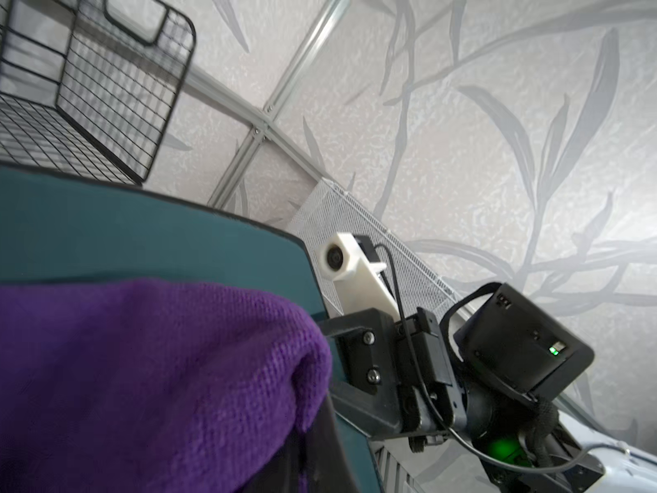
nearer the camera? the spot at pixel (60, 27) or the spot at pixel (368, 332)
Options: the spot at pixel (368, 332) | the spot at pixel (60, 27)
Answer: the spot at pixel (368, 332)
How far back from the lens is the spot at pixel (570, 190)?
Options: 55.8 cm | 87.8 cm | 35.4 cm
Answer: 55.8 cm
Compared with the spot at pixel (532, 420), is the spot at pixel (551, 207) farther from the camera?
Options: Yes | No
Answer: Yes
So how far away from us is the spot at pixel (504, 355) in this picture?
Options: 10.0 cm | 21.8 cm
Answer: 21.8 cm
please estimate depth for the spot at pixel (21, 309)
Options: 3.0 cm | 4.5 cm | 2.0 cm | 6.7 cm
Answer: 6.7 cm
